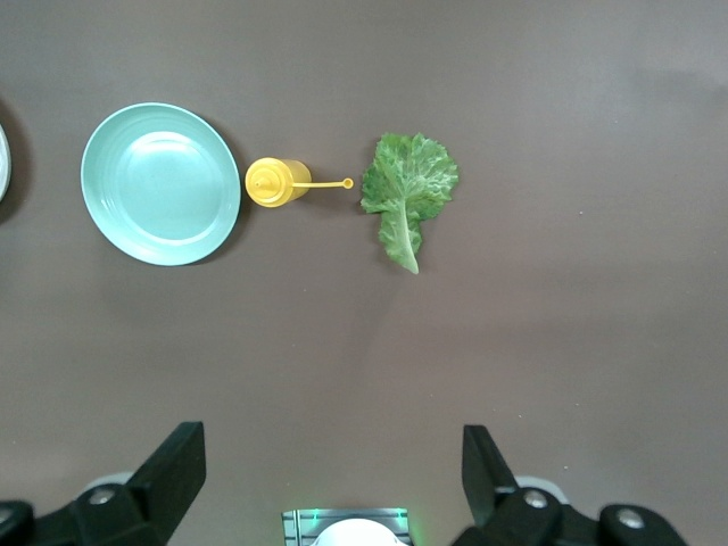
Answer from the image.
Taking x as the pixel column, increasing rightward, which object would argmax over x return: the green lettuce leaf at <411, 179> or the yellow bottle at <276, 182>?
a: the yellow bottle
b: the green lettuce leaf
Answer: b
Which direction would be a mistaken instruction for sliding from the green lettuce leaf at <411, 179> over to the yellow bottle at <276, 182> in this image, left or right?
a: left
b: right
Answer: b
